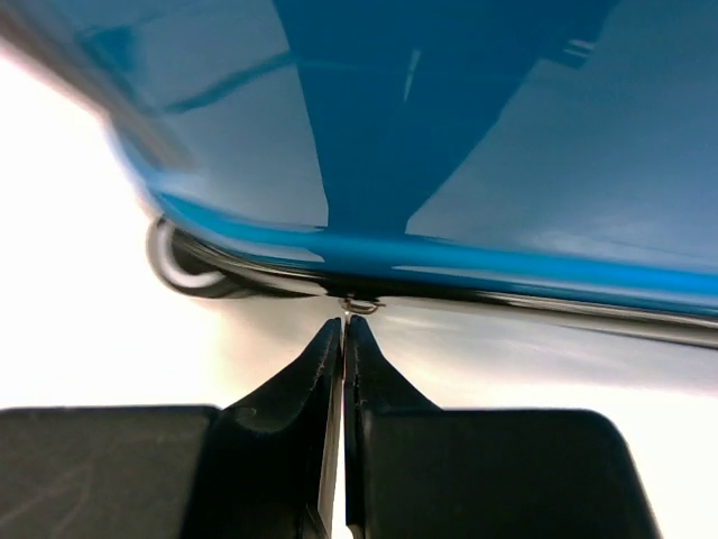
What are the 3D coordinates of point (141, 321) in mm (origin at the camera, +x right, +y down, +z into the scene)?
(-136, 30, 273)

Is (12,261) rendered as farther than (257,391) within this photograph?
Yes

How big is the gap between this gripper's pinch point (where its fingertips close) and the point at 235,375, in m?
0.125

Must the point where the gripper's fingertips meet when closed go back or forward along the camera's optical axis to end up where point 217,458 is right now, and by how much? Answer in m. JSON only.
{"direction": "back", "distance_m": 0.116}

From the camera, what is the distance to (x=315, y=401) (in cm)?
8.3

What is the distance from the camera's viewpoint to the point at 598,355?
0.207m

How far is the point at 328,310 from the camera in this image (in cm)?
24.5

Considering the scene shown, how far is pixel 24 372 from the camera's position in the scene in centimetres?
28.4

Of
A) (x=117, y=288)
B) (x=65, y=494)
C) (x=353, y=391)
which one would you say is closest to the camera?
(x=65, y=494)

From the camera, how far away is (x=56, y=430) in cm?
3.3

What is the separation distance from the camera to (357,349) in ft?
0.373

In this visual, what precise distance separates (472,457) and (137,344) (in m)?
0.280

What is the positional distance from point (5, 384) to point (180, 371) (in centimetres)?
13.0

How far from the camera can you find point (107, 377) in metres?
0.268

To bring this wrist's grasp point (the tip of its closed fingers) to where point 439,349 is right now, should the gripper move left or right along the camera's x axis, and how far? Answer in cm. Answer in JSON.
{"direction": "right", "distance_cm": 4.5}

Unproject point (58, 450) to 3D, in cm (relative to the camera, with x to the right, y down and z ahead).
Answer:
(-2.2, 1.3, 3.2)

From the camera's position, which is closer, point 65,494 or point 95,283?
point 65,494

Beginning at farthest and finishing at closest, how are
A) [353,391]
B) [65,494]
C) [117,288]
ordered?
[117,288] > [353,391] > [65,494]

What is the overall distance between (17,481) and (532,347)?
0.702ft

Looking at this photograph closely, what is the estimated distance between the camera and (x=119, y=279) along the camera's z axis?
28.6 centimetres

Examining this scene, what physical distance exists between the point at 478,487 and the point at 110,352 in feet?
0.964

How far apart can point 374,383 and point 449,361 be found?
0.139 meters

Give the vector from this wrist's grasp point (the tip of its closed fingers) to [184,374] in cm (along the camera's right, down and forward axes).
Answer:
(-9.7, 4.0, 10.7)

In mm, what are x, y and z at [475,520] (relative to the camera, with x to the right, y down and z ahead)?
(8, 16, 29)

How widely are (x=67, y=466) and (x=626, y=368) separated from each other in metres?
0.225

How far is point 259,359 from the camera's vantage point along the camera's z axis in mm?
247

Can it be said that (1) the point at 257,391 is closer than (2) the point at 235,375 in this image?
Yes
